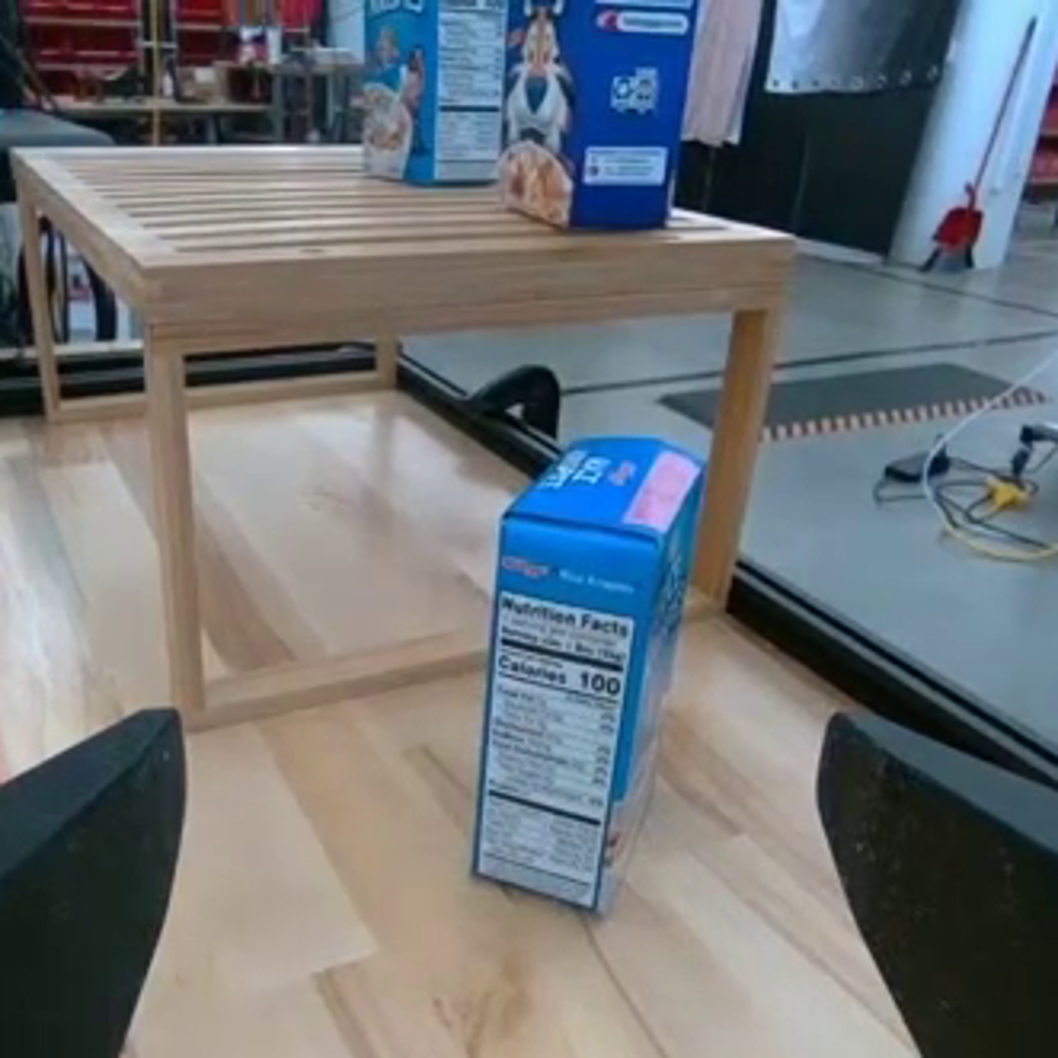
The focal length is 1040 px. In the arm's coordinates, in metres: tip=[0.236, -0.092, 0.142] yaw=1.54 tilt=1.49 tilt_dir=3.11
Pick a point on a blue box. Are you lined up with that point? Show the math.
Blue box: at (586, 669)
Going straight down, the gripper lands: below the picture
Gap right in the picture ≈ 0.038 m
Gap up in the picture ≈ 0.146 m
Picture right, in the arm's axes = (cos(yaw), sin(yaw)) = (cos(1.54), sin(1.54)) = (0.031, 1.000)
Picture up, in the arm's axes = (-sin(yaw), cos(yaw)) = (-1.000, 0.031)
Move = gap right × picture right + gap up × picture up = 0.038 × (0.031, 1.000) + 0.146 × (-1.000, 0.031) = (-0.145, 0.043) m
Target = tip + move = (0.236, -0.092) + (-0.145, 0.043) = (0.091, -0.049) m
Length of the move = √((-0.145)² + 0.043²) = 0.151 m
Lined up (within 0.02 m)? 0.151 ≥ 0.02, so no
